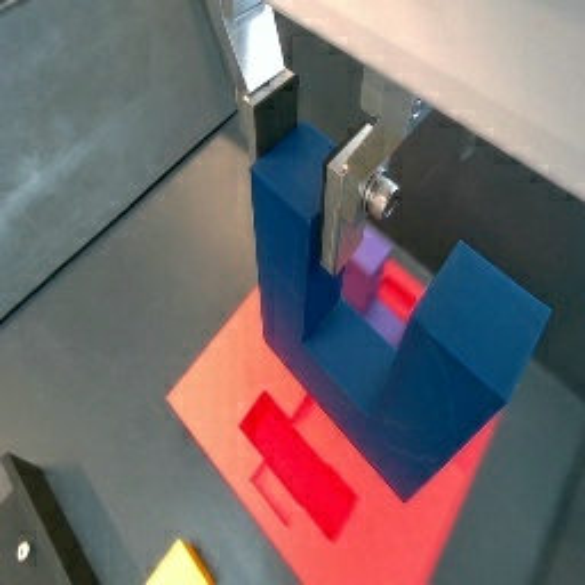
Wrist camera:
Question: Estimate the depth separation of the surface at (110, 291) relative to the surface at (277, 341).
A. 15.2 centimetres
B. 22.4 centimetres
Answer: B.

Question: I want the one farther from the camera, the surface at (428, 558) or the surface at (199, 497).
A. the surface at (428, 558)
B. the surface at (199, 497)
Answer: B.

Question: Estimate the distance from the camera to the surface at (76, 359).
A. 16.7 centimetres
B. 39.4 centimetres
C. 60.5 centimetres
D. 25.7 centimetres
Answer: B.

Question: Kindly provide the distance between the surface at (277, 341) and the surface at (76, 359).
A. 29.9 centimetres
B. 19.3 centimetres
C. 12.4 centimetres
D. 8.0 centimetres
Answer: A.

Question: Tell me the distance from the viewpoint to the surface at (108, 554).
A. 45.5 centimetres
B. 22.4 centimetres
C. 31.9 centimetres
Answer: C.

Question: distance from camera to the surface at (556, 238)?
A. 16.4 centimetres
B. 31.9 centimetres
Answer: B.

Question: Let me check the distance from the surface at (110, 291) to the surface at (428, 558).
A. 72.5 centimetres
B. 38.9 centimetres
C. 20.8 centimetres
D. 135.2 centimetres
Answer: B.

